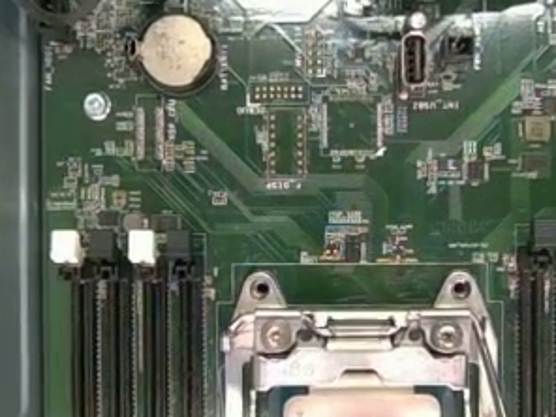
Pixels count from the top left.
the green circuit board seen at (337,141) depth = 210 mm
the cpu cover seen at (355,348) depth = 200 mm
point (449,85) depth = 208 mm
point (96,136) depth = 215 mm
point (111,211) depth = 213 mm
